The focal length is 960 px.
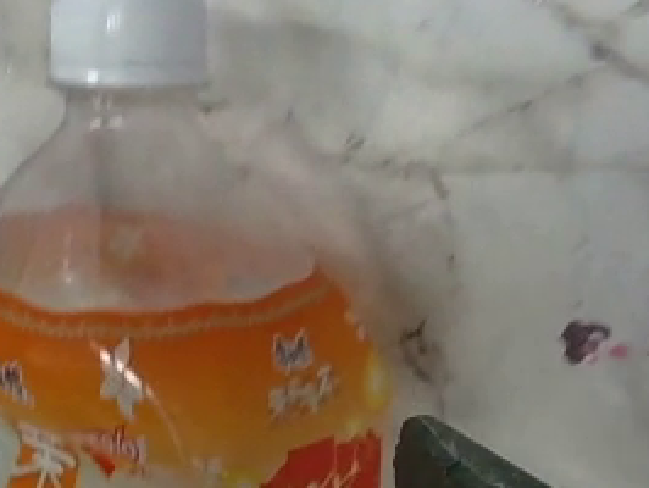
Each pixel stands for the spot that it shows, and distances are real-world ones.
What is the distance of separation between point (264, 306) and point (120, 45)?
53 millimetres

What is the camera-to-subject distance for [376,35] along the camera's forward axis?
20.0 centimetres

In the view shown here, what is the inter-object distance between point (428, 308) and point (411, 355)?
1.1cm

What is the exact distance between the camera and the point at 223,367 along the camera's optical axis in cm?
15.8

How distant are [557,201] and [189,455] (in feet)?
0.277

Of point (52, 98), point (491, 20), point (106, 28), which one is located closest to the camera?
point (106, 28)

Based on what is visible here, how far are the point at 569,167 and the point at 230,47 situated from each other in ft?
0.260

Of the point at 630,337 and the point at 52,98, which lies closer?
the point at 630,337

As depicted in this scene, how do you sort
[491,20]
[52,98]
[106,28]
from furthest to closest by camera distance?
1. [52,98]
2. [491,20]
3. [106,28]

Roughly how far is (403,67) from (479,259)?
0.135 ft

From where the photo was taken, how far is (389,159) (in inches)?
8.00

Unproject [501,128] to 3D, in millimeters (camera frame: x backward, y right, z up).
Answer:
(-191, 33, 22)

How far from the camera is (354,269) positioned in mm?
211

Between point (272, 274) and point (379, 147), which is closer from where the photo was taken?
point (272, 274)

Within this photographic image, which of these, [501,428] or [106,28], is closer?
[106,28]

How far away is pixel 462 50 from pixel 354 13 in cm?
2.4

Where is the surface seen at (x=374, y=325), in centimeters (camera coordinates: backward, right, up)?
(-21.1, 1.0, -1.8)

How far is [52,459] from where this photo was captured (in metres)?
0.169

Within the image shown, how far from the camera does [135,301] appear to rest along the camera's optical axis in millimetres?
162

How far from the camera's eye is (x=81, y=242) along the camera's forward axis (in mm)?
170

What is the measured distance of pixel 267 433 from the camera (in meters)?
0.157

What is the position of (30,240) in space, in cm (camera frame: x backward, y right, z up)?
(-17.4, -5.5, 0.1)

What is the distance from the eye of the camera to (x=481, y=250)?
197 millimetres
